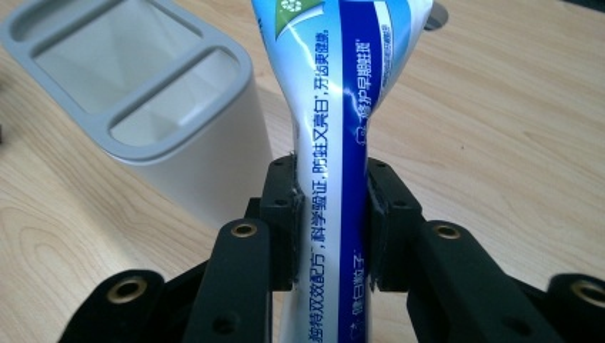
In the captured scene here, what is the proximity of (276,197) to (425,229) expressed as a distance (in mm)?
37

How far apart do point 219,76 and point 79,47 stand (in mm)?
89

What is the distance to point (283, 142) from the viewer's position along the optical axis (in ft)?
0.84

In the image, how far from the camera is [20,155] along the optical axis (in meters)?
0.27

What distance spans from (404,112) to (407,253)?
8.11 inches

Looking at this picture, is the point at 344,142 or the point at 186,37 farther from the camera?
the point at 186,37

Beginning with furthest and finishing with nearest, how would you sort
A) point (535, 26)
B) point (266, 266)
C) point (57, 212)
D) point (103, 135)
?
point (535, 26)
point (57, 212)
point (103, 135)
point (266, 266)

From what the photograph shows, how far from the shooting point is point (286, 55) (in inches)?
3.34

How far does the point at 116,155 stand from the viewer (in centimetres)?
12.5

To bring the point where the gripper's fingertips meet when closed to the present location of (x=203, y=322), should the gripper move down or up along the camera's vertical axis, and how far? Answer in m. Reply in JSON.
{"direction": "down", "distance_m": 0.017}

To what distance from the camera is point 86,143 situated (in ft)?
0.89

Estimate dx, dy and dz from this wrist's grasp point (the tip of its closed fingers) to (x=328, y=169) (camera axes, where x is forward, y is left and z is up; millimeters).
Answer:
(-30, 2, 7)

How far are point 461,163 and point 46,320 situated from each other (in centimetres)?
31.5

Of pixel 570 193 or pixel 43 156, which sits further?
pixel 43 156

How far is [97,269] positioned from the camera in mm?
221

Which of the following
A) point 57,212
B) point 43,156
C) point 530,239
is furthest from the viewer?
point 43,156

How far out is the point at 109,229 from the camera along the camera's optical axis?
234mm

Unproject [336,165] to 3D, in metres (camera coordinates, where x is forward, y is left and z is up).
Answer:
(0.082, -0.009, 0.002)

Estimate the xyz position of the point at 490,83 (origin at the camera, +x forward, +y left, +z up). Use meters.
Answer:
(0.269, -0.164, 0.076)

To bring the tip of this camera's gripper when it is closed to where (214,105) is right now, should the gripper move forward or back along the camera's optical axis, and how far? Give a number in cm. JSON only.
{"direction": "forward", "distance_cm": 2.0}

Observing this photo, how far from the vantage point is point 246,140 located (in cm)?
16.4

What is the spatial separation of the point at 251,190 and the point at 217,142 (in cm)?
6.8

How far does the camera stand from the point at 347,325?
8.2cm

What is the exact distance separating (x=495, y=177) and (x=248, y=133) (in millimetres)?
186

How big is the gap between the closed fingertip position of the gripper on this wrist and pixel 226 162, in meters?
0.07

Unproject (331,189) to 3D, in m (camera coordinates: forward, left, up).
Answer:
(0.083, -0.008, -0.005)

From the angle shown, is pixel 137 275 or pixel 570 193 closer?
pixel 137 275
